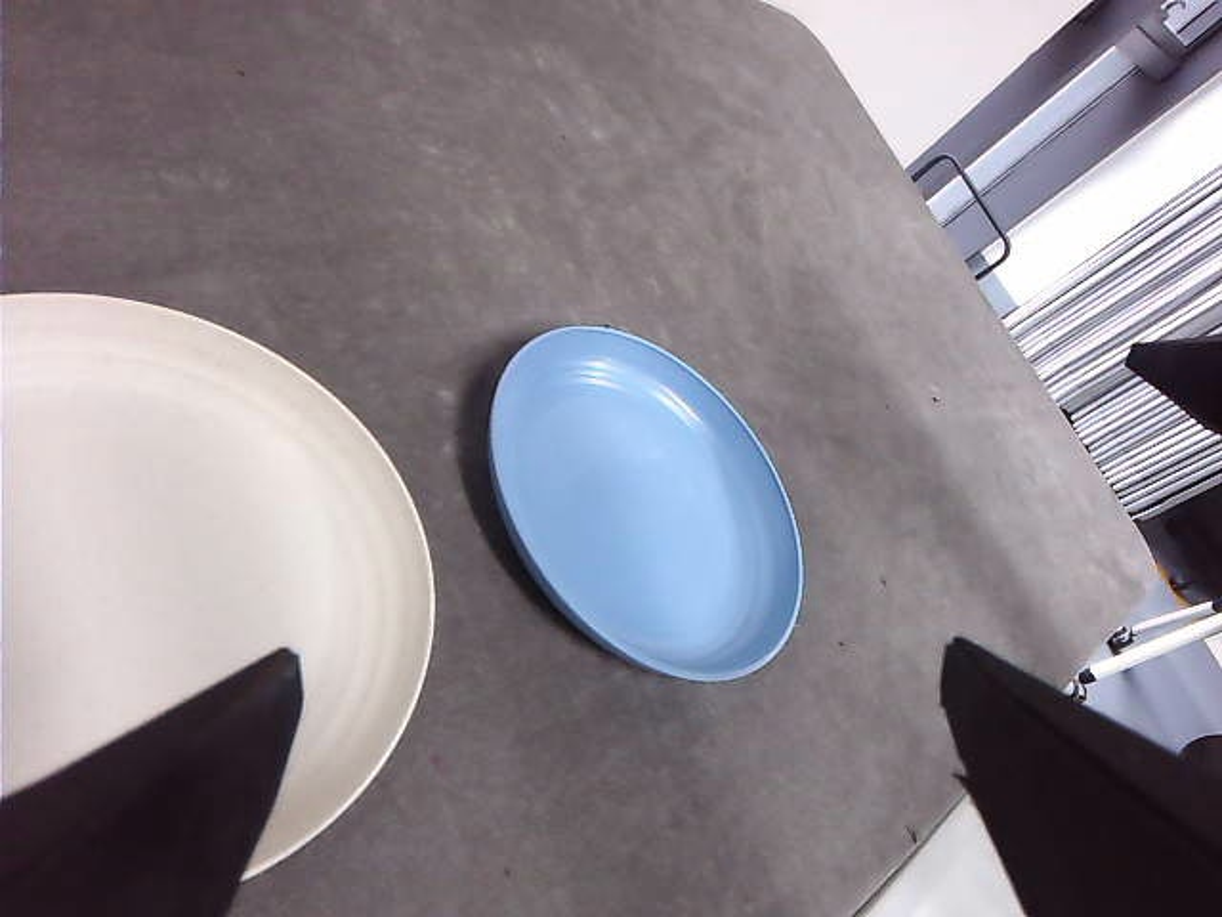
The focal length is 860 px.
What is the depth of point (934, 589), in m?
0.606
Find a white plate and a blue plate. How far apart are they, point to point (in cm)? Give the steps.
White plate: pixel (205, 516), depth ≈ 31.5 cm
Blue plate: pixel (642, 497), depth ≈ 45.5 cm
Gap in the image plane ≈ 16.1 cm
Depth gap = 45.5 - 31.5 = 14.0 cm
Straight-line distance = sqrt(gap in the image plane^2 + depth gap^2) = sqrt(16.1^2 + 14.0^2) = 21.3 cm
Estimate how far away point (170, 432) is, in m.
0.323
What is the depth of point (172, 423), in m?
0.326
